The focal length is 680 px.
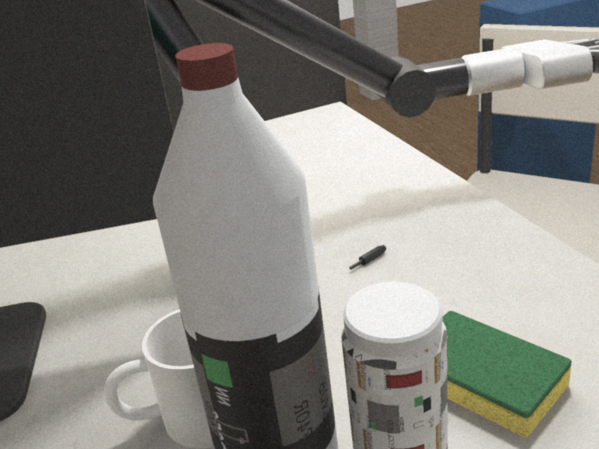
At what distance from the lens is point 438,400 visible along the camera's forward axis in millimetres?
430

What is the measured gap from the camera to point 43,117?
0.544 metres

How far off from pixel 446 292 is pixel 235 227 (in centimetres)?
36.3

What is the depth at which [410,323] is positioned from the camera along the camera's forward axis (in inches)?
16.04

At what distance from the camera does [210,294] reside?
0.380 metres

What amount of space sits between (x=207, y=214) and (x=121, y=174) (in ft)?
0.813

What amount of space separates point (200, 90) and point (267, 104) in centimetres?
77.4

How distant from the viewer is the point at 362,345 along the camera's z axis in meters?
0.408

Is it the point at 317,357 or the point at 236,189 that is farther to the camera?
the point at 317,357

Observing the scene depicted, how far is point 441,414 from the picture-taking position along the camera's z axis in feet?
1.440

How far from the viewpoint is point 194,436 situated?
0.524m

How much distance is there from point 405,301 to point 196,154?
0.163 metres

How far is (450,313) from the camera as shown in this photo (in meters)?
0.596

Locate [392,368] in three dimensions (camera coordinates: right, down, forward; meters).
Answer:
(0.055, 0.085, 0.404)

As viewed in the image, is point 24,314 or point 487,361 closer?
point 487,361

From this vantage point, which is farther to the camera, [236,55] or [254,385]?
[236,55]

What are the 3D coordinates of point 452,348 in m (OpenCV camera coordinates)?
(0.125, 0.101, 0.557)

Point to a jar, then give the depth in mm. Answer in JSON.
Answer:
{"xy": [395, 370], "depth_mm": 404}

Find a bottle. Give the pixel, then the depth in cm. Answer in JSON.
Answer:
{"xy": [244, 269], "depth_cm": 36.9}

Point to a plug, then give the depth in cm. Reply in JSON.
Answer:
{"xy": [370, 256], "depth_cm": 72.1}

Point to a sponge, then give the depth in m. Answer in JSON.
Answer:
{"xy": [502, 374], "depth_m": 0.525}
